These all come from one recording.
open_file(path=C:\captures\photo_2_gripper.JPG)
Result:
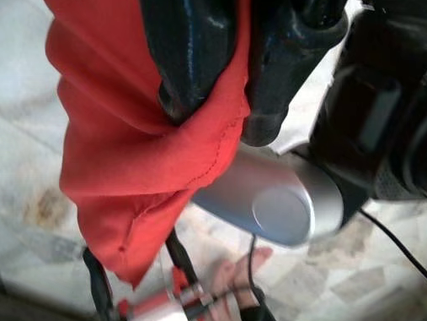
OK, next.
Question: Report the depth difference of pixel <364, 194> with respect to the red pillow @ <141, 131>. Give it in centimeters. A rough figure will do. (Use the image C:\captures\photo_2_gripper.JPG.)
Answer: 17

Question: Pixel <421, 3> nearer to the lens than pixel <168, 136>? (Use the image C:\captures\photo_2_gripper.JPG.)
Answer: No.

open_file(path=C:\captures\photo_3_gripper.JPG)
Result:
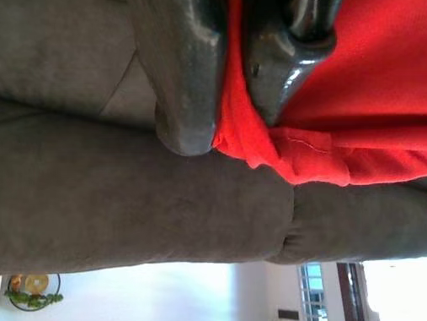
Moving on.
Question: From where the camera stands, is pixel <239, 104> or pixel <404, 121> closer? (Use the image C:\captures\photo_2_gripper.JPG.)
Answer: pixel <239, 104>

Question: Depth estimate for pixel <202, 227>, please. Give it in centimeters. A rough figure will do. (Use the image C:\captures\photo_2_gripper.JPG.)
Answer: 123

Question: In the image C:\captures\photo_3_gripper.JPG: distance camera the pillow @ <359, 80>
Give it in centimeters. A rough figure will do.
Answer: 9

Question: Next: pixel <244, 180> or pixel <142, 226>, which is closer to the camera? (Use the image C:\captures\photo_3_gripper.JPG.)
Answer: pixel <142, 226>

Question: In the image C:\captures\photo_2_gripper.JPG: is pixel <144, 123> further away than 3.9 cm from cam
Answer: Yes.

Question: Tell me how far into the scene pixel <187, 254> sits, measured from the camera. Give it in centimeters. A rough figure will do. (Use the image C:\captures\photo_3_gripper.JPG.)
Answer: 57

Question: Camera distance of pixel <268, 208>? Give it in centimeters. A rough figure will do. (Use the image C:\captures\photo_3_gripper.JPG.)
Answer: 65

